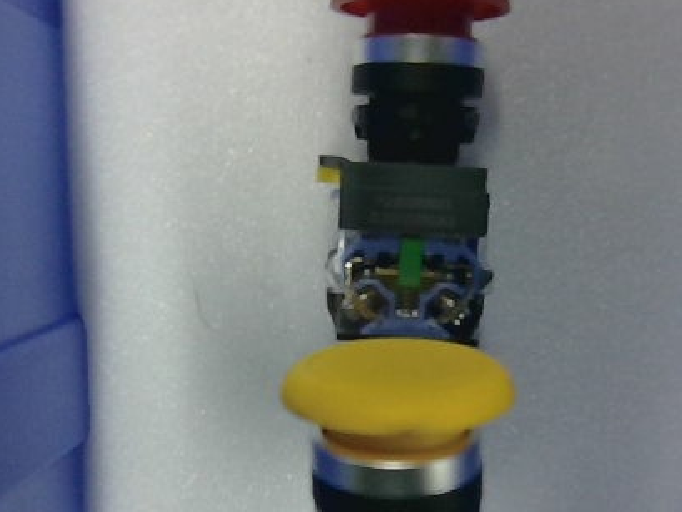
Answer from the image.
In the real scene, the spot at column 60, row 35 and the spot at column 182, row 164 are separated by 1.7in, point to point.
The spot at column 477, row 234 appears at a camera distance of 6.7in.
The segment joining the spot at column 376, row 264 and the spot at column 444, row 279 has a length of 0.6in.
